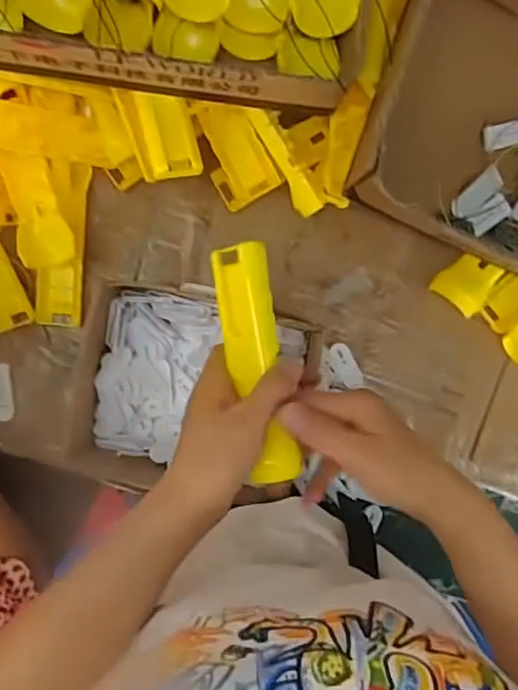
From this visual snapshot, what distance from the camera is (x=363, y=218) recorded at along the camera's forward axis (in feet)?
1.877

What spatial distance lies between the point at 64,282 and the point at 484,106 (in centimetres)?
41.2

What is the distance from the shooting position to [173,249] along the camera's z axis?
22.86 inches

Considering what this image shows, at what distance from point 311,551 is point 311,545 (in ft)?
0.036

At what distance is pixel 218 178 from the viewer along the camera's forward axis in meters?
0.563

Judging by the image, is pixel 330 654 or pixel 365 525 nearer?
pixel 330 654

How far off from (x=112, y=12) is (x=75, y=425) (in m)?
0.345

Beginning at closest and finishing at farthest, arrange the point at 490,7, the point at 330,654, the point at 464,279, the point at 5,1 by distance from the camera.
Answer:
the point at 330,654
the point at 5,1
the point at 490,7
the point at 464,279

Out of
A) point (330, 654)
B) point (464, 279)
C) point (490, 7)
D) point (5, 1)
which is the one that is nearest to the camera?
point (330, 654)

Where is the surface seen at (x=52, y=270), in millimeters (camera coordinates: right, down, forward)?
(-198, -71, 561)

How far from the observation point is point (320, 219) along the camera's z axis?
0.577m

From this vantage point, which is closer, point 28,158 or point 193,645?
point 193,645

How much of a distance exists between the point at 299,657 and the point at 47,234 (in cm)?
42.7

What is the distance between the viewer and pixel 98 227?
22.64 inches

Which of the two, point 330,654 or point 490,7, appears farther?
point 490,7

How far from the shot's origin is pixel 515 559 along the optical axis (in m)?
0.360

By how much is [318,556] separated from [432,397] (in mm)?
251

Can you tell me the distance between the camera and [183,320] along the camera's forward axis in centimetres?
54.5

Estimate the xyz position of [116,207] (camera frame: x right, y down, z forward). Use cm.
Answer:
(-14.0, -13.5, 57.3)

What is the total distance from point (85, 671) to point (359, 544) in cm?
23.9

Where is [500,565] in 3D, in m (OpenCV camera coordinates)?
(0.152, 0.139, 0.360)

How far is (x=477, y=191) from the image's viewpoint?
50.4 centimetres

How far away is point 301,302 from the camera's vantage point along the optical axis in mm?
581
